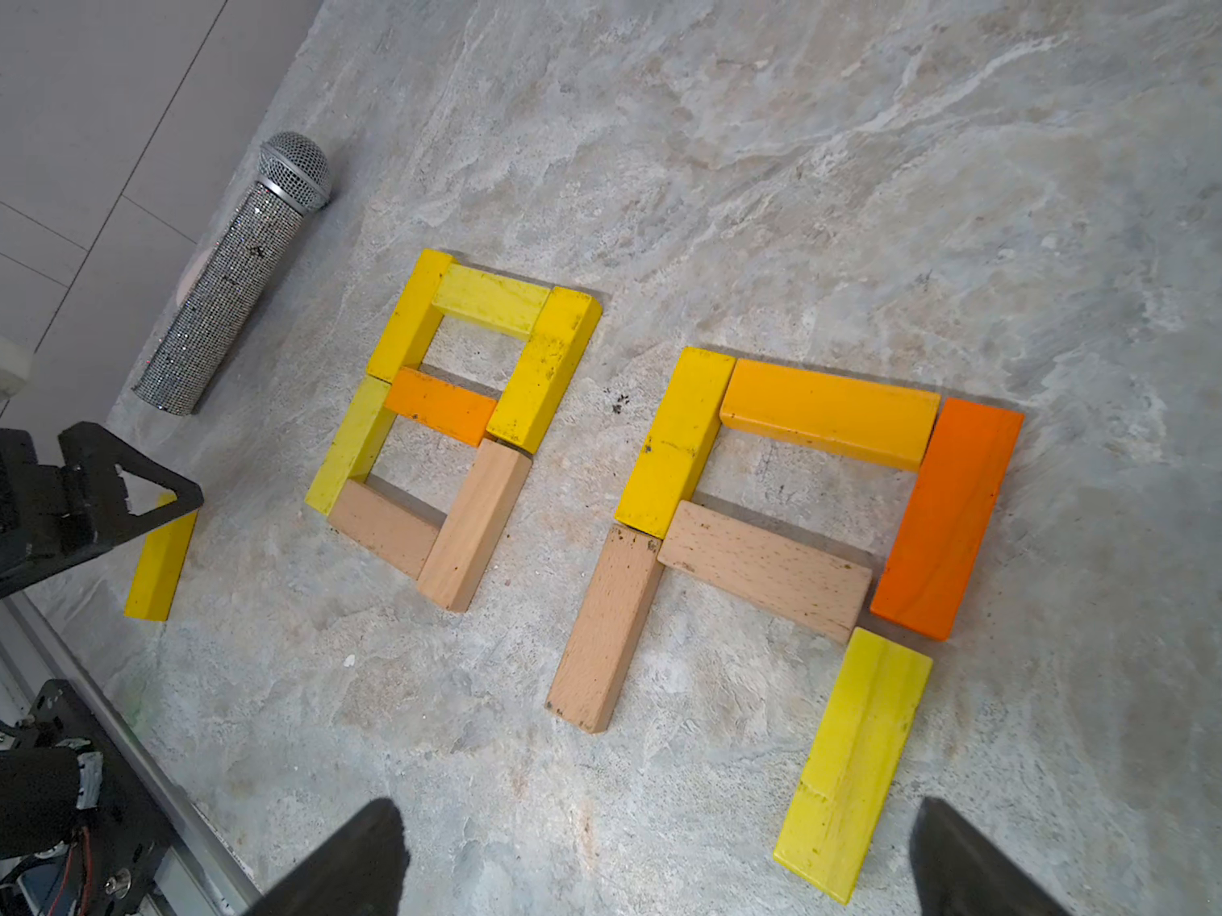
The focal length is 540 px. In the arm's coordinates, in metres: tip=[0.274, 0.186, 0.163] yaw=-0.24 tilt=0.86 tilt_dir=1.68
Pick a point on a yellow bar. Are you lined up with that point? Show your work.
Yellow bar: pixel (851, 763)
Going straight down, the gripper lands at: (782, 758)
Gap right in the picture ~ 0.028 m
Gap up in the picture ~ 0.001 m
Picture right, in the arm's axes = (cos(yaw), sin(yaw)) = (cos(-0.24), sin(-0.24)) = (0.971, -0.238)
Picture up, in the arm's axes = (-sin(yaw), cos(yaw)) = (0.238, 0.971)
Move = gap right * picture right + gap up * picture up = 0.028 * (0.971, -0.238) + 0.001 * (0.238, 0.971) = (0.027, -0.006) m
Goal = tip + move = (0.274, 0.186) + (0.027, -0.006) = (0.301, 0.180) m
Length of the move = sqrt(0.027**2 + (-0.006)**2) = 0.028 m
Lined up (within 0.02 m)? 0.028 >= 0.02, so no
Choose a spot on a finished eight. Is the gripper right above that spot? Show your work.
Finished eight: pixel (442, 405)
Going straight down, the gripper lands at: (782, 758)
Gap right in the picture ~ -0.192 m
Gap up in the picture ~ 0.182 m
Picture right, in the arm's axes = (cos(yaw), sin(yaw)) = (cos(-0.24), sin(-0.24)) = (0.971, -0.238)
Picture up, in the arm's axes = (-sin(yaw), cos(yaw)) = (0.238, 0.971)
Move = gap right * picture right + gap up * picture up = -0.192 * (0.971, -0.238) + 0.182 * (0.238, 0.971) = (-0.143, 0.222) m
Goal = tip + move = (0.274, 0.186) + (-0.143, 0.222) = (0.131, 0.408) m
Length of the move = sqrt((-0.143)**2 + 0.222**2) = 0.264 m
Lined up (within 0.02 m)? 0.264 >= 0.02, so no
